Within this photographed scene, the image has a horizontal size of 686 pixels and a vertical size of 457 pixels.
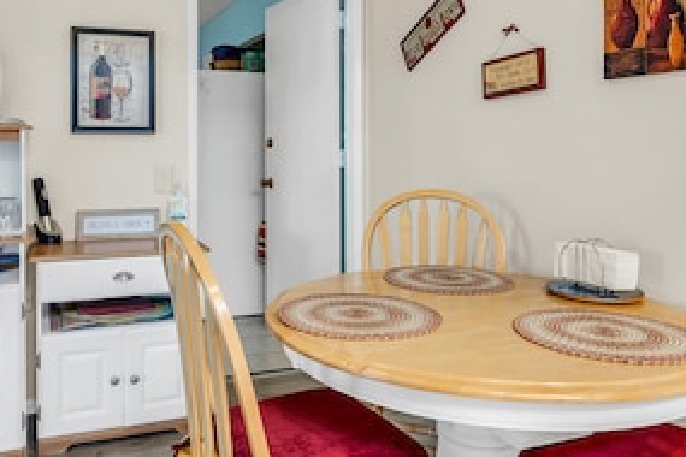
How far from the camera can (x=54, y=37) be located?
2.50 meters

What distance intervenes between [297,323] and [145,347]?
1239mm

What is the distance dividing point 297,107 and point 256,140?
0.68m

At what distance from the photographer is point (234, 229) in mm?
4187

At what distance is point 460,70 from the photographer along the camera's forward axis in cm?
258

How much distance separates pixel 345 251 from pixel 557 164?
1429mm

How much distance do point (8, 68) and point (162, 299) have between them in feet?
3.92

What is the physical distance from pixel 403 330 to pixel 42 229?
174 centimetres

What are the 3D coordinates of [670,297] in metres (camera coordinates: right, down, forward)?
(0.88, 0.17, 1.86)

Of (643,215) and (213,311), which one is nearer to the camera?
(213,311)

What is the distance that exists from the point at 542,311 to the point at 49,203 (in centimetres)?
203

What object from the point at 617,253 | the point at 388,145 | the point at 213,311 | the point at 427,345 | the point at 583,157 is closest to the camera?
the point at 213,311

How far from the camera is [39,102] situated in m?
2.51

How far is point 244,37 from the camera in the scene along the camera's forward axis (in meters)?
5.02

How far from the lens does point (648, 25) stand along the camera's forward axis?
1819 millimetres

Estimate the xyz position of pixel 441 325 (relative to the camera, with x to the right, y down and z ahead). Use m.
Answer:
(0.22, 0.21, 1.50)

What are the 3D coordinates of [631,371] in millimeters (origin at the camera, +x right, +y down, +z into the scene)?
(519, 252, 1251)

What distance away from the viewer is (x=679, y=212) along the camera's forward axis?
5.94 ft

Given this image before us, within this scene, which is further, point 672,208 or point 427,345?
point 672,208

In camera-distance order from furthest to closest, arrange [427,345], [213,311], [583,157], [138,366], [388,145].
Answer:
[388,145] → [138,366] → [583,157] → [427,345] → [213,311]

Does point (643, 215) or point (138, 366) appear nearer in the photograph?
point (643, 215)

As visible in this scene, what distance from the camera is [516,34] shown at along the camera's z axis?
7.48 feet

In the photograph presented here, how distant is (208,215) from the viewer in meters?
4.07
